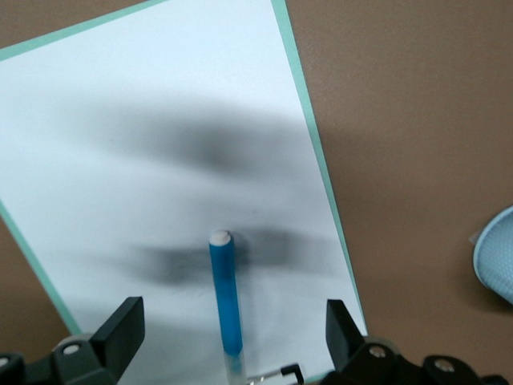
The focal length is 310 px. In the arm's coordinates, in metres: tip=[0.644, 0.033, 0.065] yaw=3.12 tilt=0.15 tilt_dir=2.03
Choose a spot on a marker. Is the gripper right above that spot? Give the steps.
Marker: pixel (221, 241)
Spot straight below the gripper: (236, 257)
Gap right in the image ≈ -0.009 m
Gap up in the image ≈ 0.013 m
Image right, in the arm's axes = (cos(yaw), sin(yaw)) = (cos(3.12), sin(3.12)) = (-1.000, 0.022)
Image up, in the arm's axes = (-sin(yaw), cos(yaw)) = (-0.022, -1.000)
Move = gap right × image right + gap up × image up = -0.009 × (-1.000, 0.022) + 0.013 × (-0.022, -1.000) = (0.009, -0.013) m
Goal = tip + move = (0.644, 0.033) + (0.009, -0.013) = (0.653, 0.020) m
Length of the move = √(0.009² + (-0.013)²) = 0.016 m
Lined up (within 0.02 m)? 0.016 < 0.02, so yes
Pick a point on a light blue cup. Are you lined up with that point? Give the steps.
Light blue cup: pixel (494, 246)
Spot straight below the gripper: (236, 257)
Gap right in the image ≈ 0.190 m
Gap up in the image ≈ 0.002 m
Image right, in the arm's axes = (cos(yaw), sin(yaw)) = (cos(3.12), sin(3.12)) = (-1.000, 0.022)
Image up, in the arm's axes = (-sin(yaw), cos(yaw)) = (-0.022, -1.000)
Move = gap right × image right + gap up × image up = 0.190 × (-1.000, 0.022) + 0.002 × (-0.022, -1.000) = (-0.190, 0.002) m
Goal = tip + move = (0.644, 0.033) + (-0.190, 0.002) = (0.454, 0.035) m
Length of the move = √((-0.190)² + 0.002²) = 0.190 m
Lined up (within 0.02 m)? 0.190 ≥ 0.02, so no
